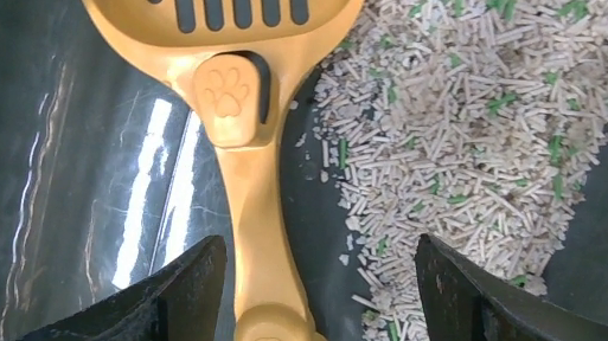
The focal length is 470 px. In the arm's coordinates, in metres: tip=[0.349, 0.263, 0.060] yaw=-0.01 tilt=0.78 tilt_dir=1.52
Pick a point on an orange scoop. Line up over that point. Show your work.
Orange scoop: pixel (251, 201)
Spot straight below the gripper: (316, 224)
Error right in the image ~ -0.023 m
Error up in the image ~ 0.013 m
Image right, in the arm's axes = (cos(yaw), sin(yaw)) = (cos(-0.01), sin(-0.01)) = (1.000, -0.010)
Image up, in the arm's axes = (-sin(yaw), cos(yaw)) = (0.010, 1.000)
Move = error right * image right + error up * image up = -0.023 * (1.000, -0.010) + 0.013 * (0.010, 1.000) = (-0.023, 0.013) m
Target = tip + move = (0.349, 0.263) + (-0.023, 0.013) = (0.326, 0.276) m
Length of the move = sqrt((-0.023)**2 + 0.013**2) = 0.026 m
Already lined up (within 0.02 m)? 0.026 >= 0.02, so no
